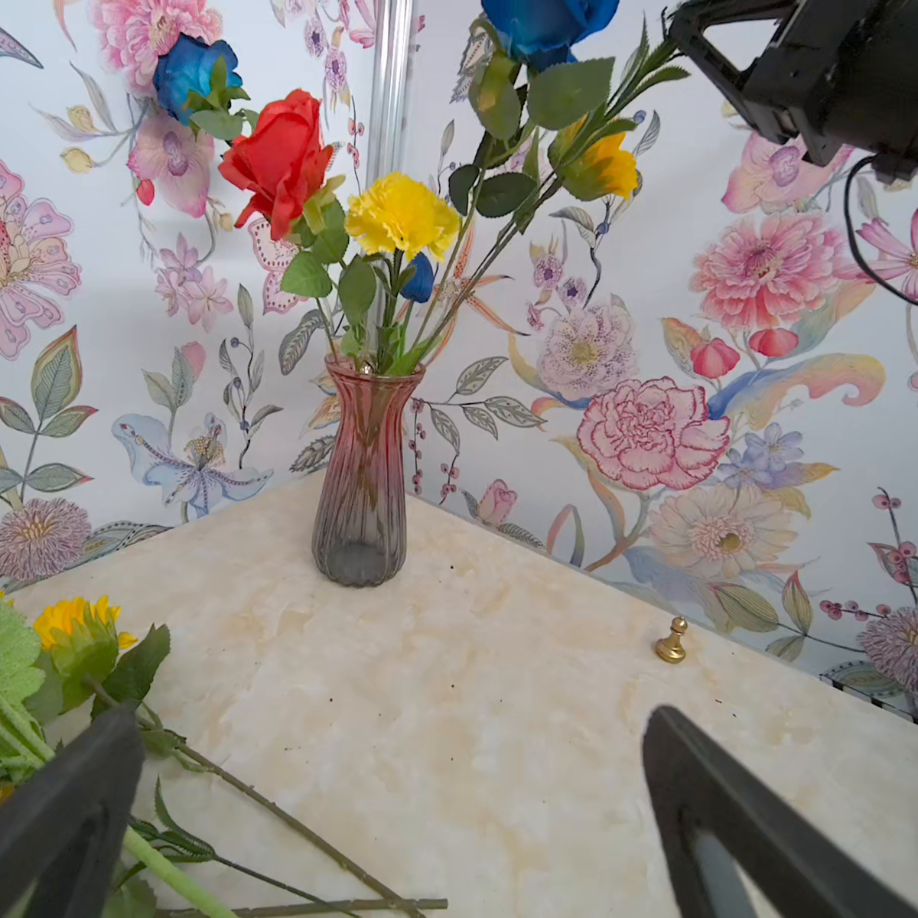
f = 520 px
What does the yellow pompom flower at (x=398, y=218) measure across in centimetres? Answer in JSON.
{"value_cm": 6.8}
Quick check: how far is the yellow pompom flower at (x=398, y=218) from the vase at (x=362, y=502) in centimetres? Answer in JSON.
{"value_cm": 26.0}
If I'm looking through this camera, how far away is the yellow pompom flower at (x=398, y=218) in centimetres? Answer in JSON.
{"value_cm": 33.8}
